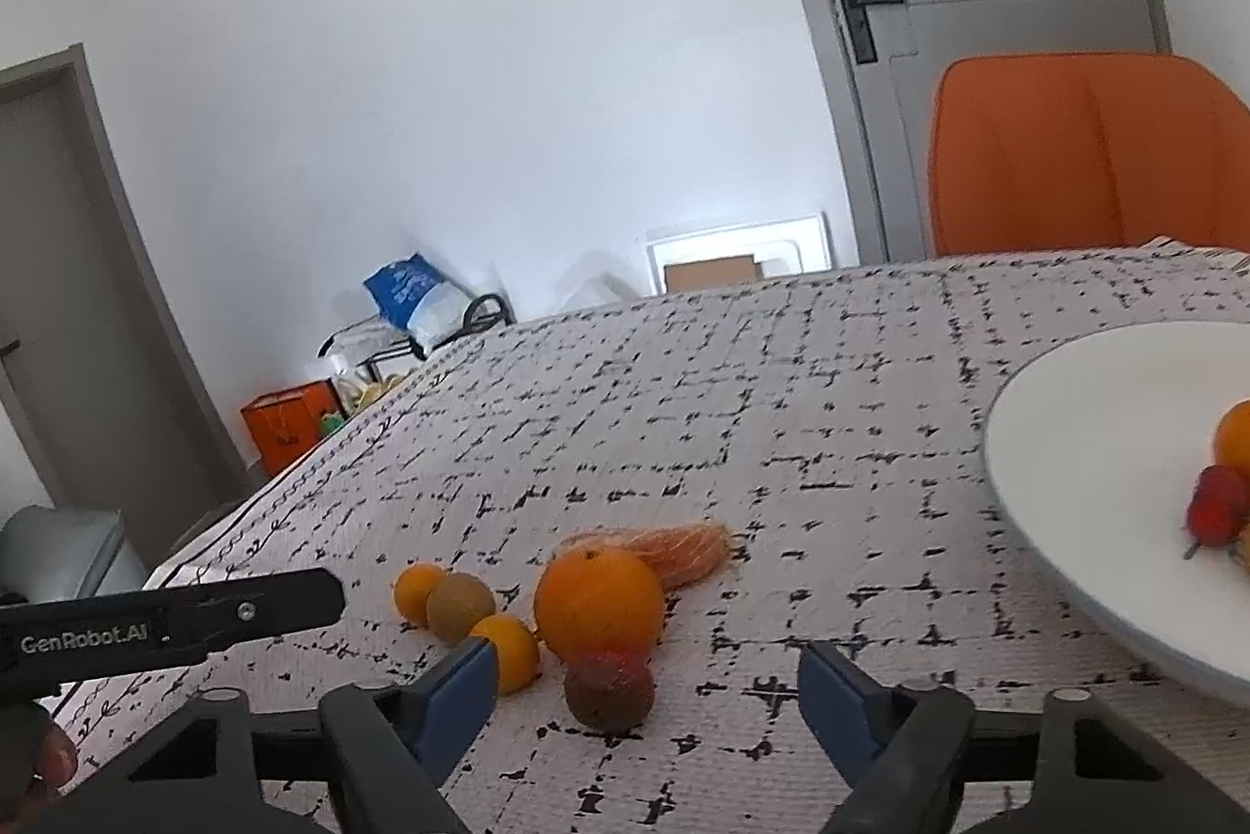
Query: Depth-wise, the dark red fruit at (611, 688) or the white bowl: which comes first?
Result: dark red fruit
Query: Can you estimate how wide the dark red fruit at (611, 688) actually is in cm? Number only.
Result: 2.5
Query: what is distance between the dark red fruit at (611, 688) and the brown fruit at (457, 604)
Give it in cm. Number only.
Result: 7.9
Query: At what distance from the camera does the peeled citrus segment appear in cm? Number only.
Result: 23.6
